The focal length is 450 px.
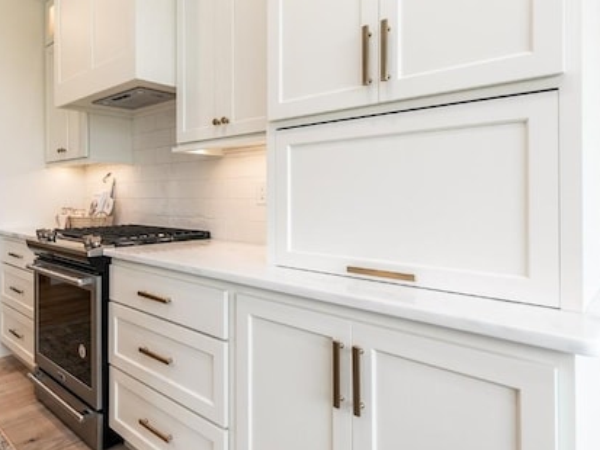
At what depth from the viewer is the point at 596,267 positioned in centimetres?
122

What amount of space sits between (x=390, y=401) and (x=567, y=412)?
0.35 m

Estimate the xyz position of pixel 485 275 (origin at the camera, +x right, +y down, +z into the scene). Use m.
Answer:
(0.42, 0.11, 1.12)

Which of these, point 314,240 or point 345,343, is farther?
point 314,240

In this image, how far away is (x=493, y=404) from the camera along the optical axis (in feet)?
3.23

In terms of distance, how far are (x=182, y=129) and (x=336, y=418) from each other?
1500mm

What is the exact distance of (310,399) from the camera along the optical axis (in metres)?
1.26

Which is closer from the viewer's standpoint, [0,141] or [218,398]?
[218,398]

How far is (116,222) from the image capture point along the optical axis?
3.12 meters

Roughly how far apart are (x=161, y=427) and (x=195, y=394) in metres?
0.28

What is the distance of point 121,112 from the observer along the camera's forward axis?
9.19ft

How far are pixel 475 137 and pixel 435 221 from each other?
225 mm

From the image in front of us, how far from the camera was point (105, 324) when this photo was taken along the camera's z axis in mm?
1891

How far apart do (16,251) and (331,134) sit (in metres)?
2.43

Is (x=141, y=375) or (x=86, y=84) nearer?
(x=141, y=375)

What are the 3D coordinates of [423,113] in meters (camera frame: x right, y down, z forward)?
(0.31, -0.29, 1.19)

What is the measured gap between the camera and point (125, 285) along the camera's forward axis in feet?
5.92

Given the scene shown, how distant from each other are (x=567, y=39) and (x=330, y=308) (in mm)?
799

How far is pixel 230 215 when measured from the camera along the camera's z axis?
241 cm

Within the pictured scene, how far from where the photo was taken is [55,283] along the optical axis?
2.11 meters

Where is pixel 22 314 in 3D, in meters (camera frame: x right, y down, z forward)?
(-1.77, 0.57, 2.67)

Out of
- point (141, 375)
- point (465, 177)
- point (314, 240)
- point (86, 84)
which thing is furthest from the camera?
point (86, 84)

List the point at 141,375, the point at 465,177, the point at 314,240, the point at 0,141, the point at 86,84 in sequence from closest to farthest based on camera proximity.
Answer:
the point at 465,177
the point at 314,240
the point at 141,375
the point at 86,84
the point at 0,141
